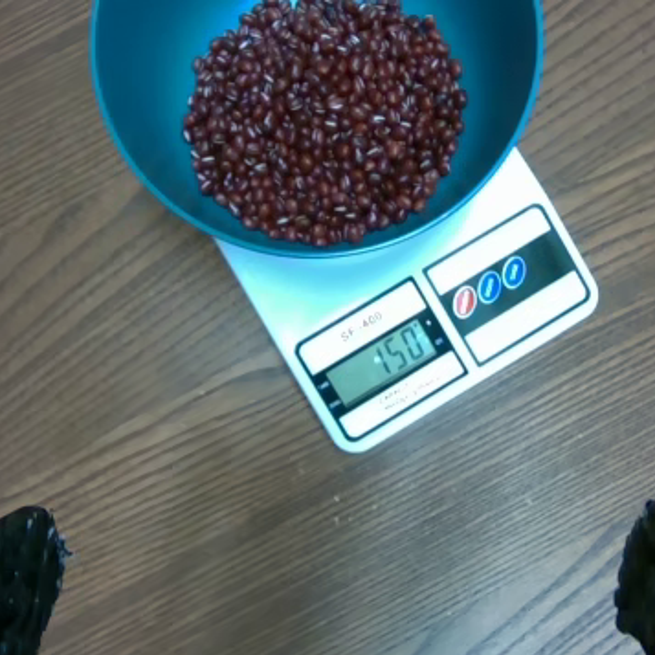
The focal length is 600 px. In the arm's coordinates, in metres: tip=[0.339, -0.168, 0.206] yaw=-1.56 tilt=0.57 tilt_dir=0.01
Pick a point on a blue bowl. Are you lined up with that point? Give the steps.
Blue bowl: pixel (151, 35)
Where the gripper would land: (349, 448)
Error right in the image ~ -0.084 m
Error up in the image ~ 0.173 m
Image right, in the arm's axes = (cos(yaw), sin(yaw)) = (cos(-1.56), sin(-1.56)) = (0.011, -1.000)
Image up, in the arm's axes = (-sin(yaw), cos(yaw)) = (1.000, 0.011)
Move = error right * image right + error up * image up = -0.084 * (0.011, -1.000) + 0.173 * (1.000, 0.011) = (0.172, 0.086) m
Goal = tip + move = (0.339, -0.168) + (0.172, 0.086) = (0.511, -0.082) m
Distance to move = sqrt(0.172**2 + 0.086**2) = 0.192 m
Lined up (within 0.02 m)? 0.192 >= 0.02, so no
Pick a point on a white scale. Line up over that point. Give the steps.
White scale: pixel (404, 320)
Where the gripper would land: (349, 448)
Error right in the image ~ 0.027 m
Error up in the image ~ 0.063 m
Image right, in the arm's axes = (cos(yaw), sin(yaw)) = (cos(-1.56), sin(-1.56)) = (0.011, -1.000)
Image up, in the arm's axes = (-sin(yaw), cos(yaw)) = (1.000, 0.011)
Move = error right * image right + error up * image up = 0.027 * (0.011, -1.000) + 0.063 * (1.000, 0.011) = (0.063, -0.026) m
Goal = tip + move = (0.339, -0.168) + (0.063, -0.026) = (0.402, -0.194) m
Distance to move = sqrt(0.063**2 + (-0.026)**2) = 0.068 m
Lined up already (within 0.02 m)? 0.068 >= 0.02, so no
